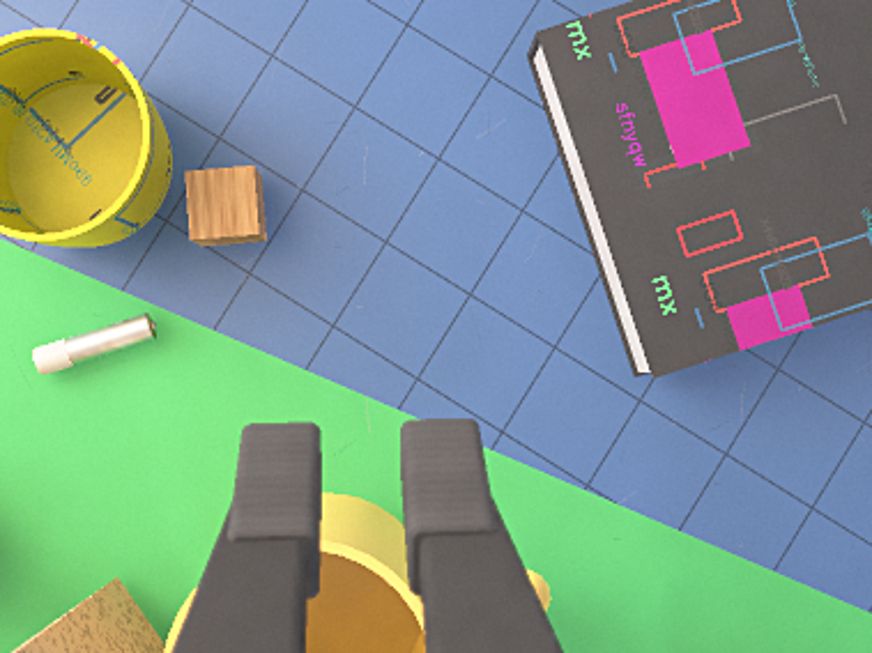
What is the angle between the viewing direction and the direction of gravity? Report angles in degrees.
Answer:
2
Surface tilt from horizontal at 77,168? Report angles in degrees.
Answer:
0
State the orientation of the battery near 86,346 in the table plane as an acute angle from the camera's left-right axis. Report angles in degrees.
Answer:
18
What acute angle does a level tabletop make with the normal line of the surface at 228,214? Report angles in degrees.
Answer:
90
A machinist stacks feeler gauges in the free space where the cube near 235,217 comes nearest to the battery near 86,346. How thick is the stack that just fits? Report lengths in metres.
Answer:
0.03
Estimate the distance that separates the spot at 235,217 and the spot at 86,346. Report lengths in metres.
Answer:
0.07
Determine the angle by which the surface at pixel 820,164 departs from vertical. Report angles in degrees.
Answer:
90
